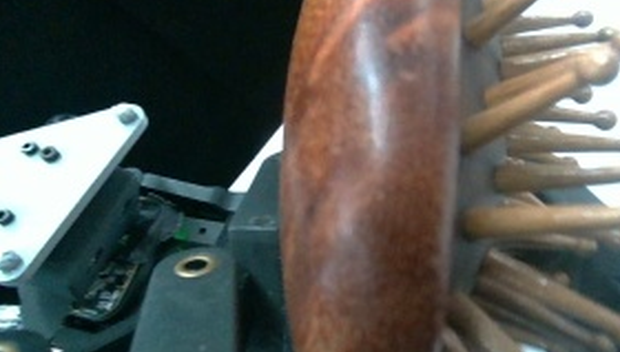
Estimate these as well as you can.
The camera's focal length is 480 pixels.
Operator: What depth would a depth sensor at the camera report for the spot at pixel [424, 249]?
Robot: About 0.051 meters.
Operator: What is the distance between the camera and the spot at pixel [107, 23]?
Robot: About 1.091 meters.
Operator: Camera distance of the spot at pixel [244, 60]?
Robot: About 1.242 meters.
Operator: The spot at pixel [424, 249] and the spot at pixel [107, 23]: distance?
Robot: About 1.184 meters.
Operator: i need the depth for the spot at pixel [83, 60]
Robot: About 1.106 meters.
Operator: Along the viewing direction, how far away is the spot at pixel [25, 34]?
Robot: About 1.039 meters.
